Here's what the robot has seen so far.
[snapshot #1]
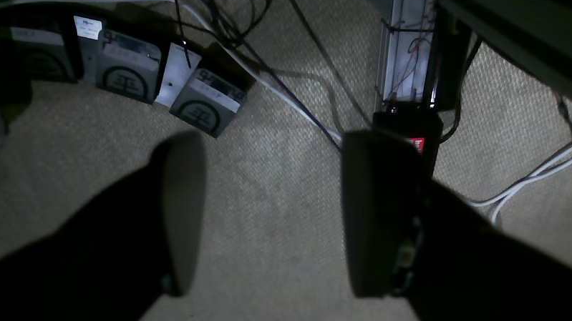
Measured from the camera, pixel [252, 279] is 94 centimetres away.
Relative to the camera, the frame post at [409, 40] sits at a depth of 53 centimetres.
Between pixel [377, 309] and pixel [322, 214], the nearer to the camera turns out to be pixel [322, 214].
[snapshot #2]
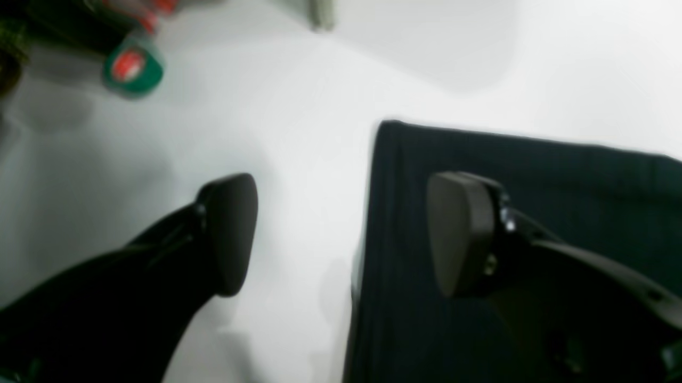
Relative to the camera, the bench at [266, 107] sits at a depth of 29 centimetres.
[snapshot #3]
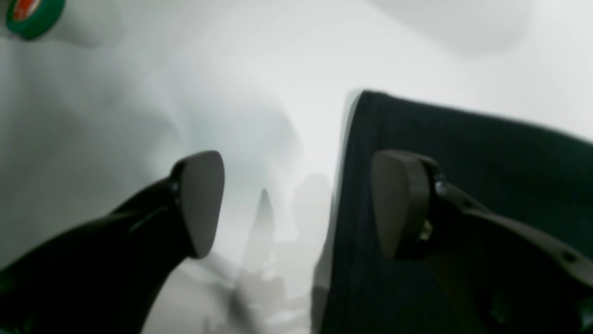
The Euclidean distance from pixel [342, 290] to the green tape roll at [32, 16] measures 31 centimetres.
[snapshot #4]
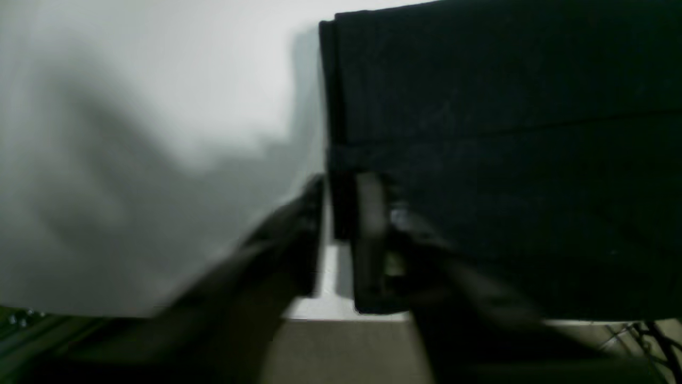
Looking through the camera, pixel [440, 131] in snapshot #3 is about 18 centimetres away.
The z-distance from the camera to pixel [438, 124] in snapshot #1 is 60 centimetres.
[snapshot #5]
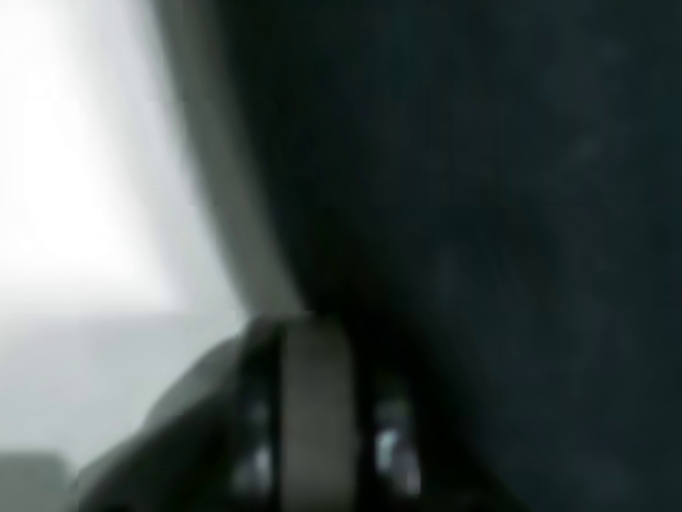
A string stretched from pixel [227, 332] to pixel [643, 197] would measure 6 centimetres.
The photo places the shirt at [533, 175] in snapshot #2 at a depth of 23 centimetres.
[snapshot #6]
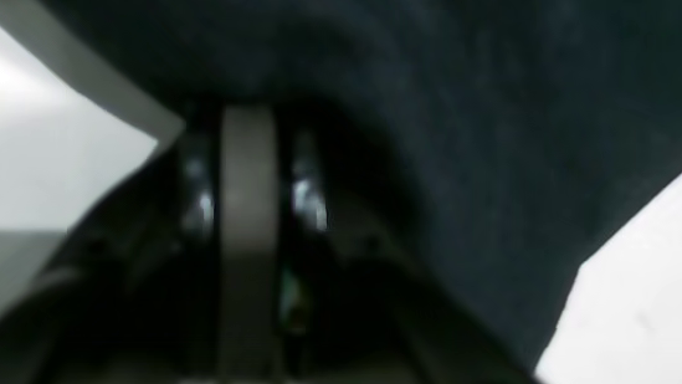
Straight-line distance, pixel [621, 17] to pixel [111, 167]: 13 centimetres.
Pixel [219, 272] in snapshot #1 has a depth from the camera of 93 centimetres.
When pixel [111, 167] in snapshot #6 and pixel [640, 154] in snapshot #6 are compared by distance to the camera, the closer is pixel [111, 167] in snapshot #6.
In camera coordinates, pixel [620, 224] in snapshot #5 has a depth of 13 centimetres.
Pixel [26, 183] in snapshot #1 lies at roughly 81 centimetres from the camera.
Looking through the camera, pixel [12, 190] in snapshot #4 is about 23 centimetres away.
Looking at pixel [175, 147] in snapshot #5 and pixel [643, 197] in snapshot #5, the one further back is pixel [643, 197] in snapshot #5.
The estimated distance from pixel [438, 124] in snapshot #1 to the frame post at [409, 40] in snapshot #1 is 15 centimetres.
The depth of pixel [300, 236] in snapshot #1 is 85 centimetres.
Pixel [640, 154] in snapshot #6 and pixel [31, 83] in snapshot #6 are 14 centimetres apart.
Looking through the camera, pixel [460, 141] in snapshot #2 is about 25 centimetres away.
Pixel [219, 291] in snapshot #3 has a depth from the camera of 18 centimetres.
